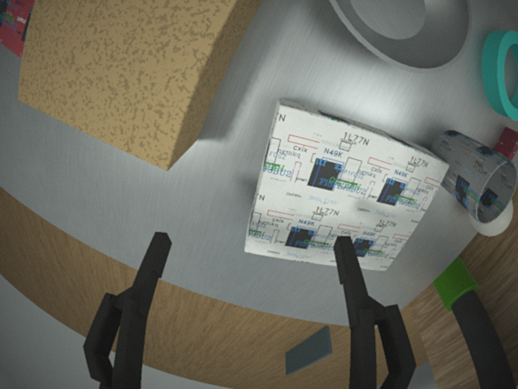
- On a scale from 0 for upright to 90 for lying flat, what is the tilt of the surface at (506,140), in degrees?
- 0°.
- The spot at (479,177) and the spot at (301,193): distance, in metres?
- 0.15 meters.
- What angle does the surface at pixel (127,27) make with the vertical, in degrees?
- 90°.
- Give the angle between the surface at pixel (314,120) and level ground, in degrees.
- 1°.
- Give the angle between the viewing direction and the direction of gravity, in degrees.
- 31°.
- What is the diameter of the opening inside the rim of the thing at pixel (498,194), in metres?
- 0.06 meters.
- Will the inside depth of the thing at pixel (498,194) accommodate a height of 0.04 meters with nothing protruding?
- Yes.
